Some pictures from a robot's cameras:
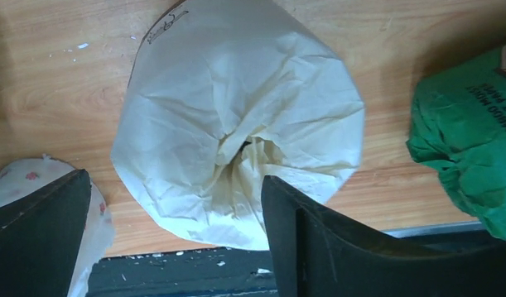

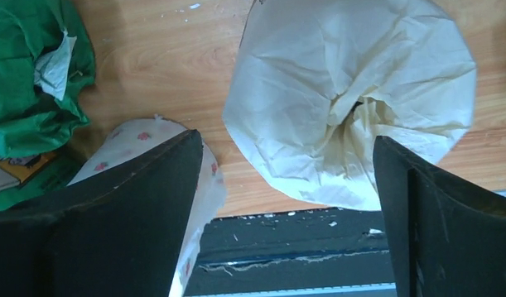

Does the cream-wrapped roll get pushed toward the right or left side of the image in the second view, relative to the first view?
right

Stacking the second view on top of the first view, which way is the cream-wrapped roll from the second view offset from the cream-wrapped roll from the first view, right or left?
right

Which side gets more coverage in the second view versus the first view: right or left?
left

